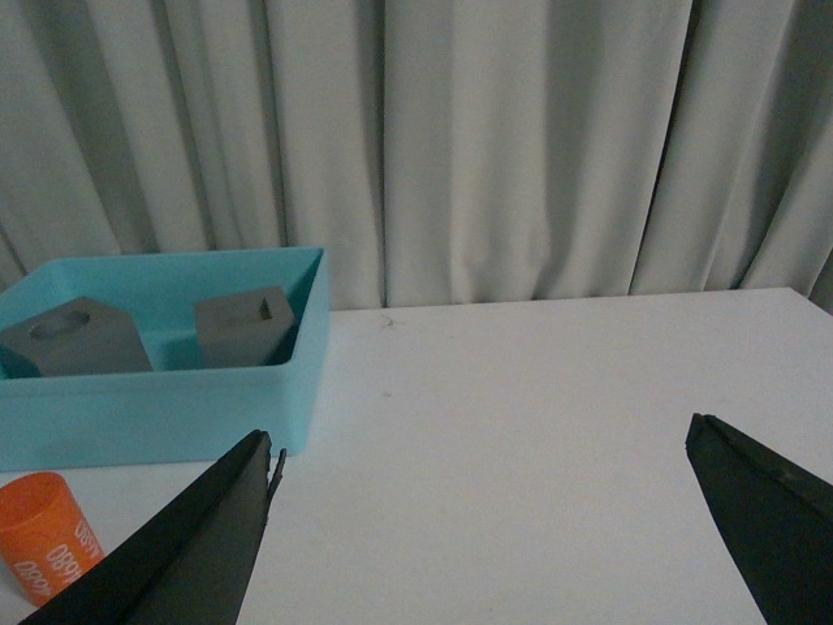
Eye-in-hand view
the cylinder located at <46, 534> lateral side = left
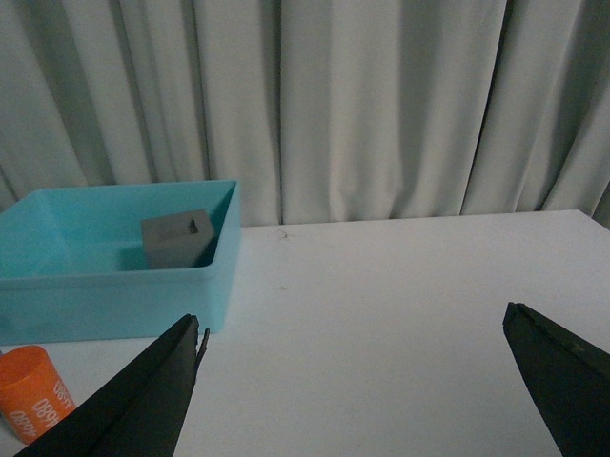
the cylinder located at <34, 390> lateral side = left
